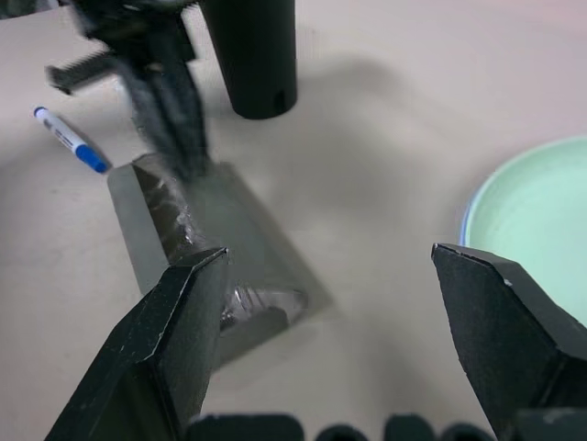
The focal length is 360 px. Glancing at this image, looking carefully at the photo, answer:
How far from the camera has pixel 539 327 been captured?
0.062 meters

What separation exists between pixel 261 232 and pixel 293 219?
1.47 inches

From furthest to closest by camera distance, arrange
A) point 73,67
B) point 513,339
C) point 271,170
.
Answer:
point 271,170 > point 73,67 > point 513,339

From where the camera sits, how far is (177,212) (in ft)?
0.648

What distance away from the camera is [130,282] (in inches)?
8.34

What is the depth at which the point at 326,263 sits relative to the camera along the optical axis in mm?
205

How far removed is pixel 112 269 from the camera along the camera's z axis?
220 millimetres

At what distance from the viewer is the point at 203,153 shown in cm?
19.5

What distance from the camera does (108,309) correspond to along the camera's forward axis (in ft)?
0.660

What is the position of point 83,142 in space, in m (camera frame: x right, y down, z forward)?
(-0.162, -0.062, 0.285)

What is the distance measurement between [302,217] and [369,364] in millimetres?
98

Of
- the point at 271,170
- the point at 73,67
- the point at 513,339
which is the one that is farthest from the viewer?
the point at 271,170

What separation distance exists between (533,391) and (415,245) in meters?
0.150

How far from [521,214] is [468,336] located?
0.541 feet

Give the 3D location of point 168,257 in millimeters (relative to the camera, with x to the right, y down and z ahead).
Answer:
(-60, 18, 180)

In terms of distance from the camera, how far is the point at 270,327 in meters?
0.175

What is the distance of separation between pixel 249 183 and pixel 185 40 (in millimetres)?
101

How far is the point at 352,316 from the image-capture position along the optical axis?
184mm

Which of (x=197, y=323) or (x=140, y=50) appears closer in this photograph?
(x=197, y=323)

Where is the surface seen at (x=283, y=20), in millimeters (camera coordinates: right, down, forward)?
(-3, -137, 246)

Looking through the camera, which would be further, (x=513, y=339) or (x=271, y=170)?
(x=271, y=170)

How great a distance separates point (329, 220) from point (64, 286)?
0.541 ft

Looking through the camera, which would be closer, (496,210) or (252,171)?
(496,210)
